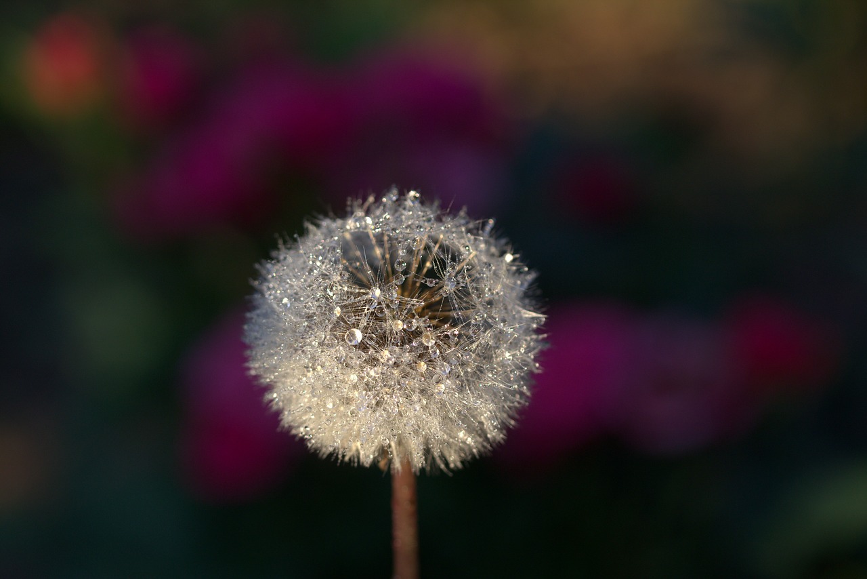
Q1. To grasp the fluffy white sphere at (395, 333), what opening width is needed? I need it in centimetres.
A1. About 4.2 cm.

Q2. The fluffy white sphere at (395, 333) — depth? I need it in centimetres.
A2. About 15.8 cm.

